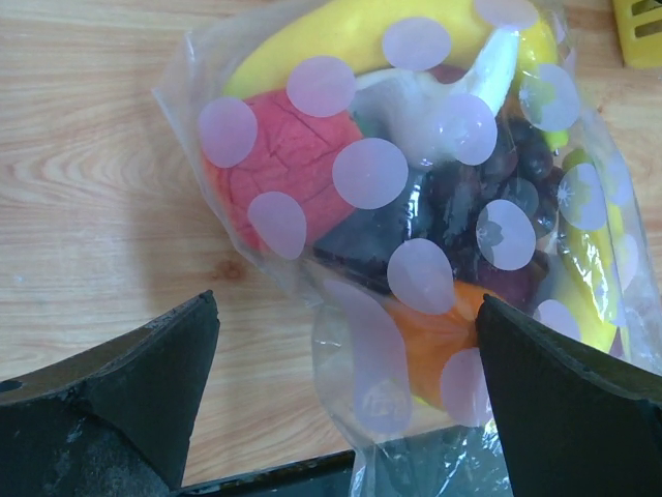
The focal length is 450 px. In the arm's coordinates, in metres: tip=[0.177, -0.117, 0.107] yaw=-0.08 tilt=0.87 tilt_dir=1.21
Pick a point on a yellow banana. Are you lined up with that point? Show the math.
Yellow banana: at (319, 31)
Spot straight below the gripper: (338, 300)
Gap right in the image ≈ -0.004 m
Gap up in the image ≈ 0.100 m
Image right, in the arm's axes = (cos(yaw), sin(yaw)) = (cos(-0.08), sin(-0.08)) = (0.997, -0.080)
Image up, in the arm's axes = (-sin(yaw), cos(yaw)) = (0.080, 0.997)
Move = gap right × image right + gap up × image up = -0.004 × (0.997, -0.080) + 0.100 × (0.080, 0.997) = (0.004, 0.100) m
Target = tip + move = (0.177, -0.117) + (0.004, 0.100) = (0.181, -0.017) m
Length of the move = √(0.004² + 0.100²) = 0.100 m
Lined up (within 0.02 m)? 0.100 ≥ 0.02, so no
